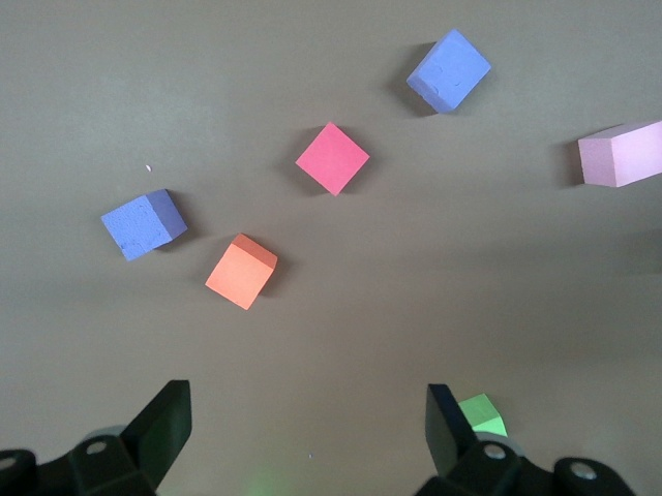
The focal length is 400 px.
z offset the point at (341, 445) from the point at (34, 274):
3.4 in
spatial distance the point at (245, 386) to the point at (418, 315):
10.7 in
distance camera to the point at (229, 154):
19.7 in
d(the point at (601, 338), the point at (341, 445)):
16.6 in
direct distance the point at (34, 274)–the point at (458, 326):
23.0 in
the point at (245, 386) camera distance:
23.0 in
